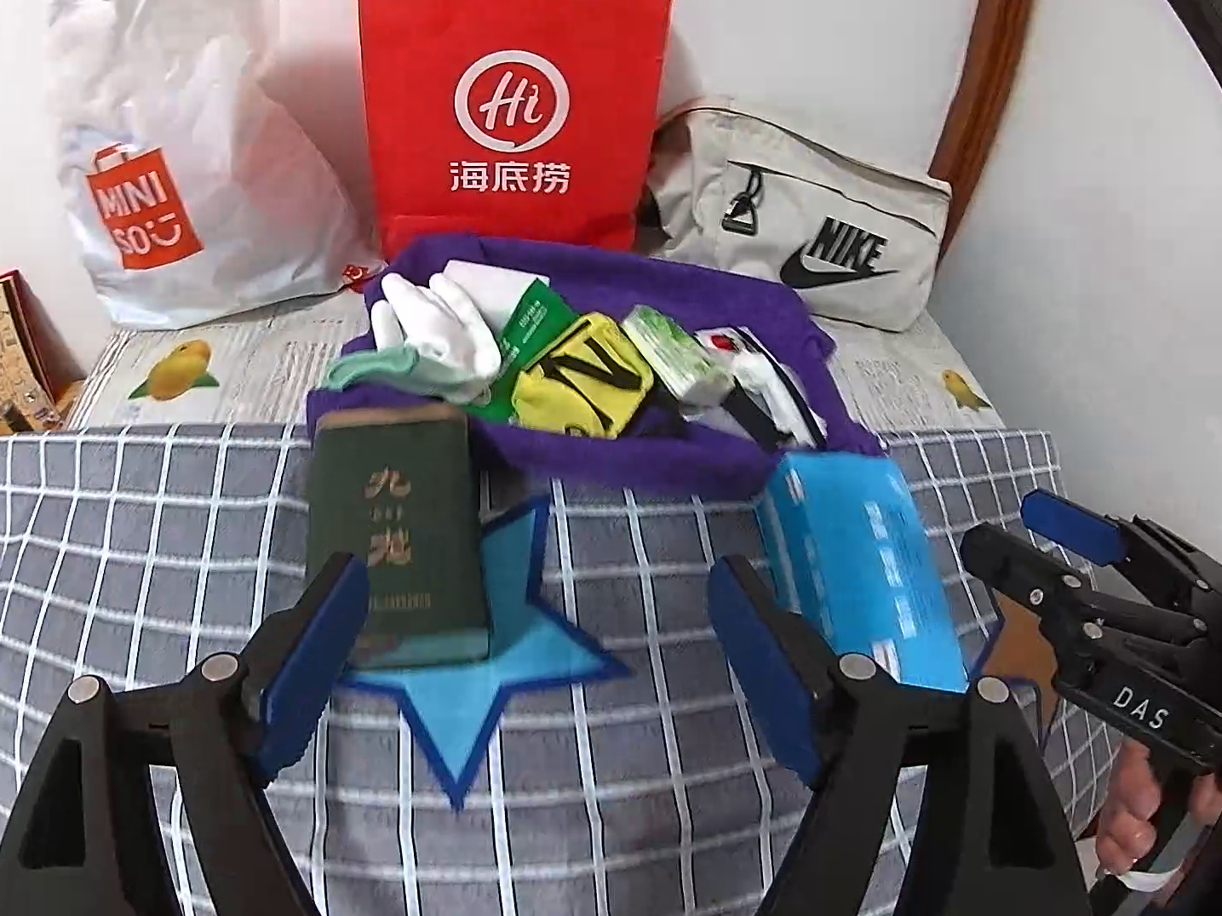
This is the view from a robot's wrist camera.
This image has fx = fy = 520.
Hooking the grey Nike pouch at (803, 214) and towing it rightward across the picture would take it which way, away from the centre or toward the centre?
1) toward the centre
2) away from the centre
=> 2) away from the centre
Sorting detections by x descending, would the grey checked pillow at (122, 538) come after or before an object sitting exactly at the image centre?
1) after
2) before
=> 1) after
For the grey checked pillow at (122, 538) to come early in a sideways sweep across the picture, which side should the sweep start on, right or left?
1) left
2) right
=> 1) left
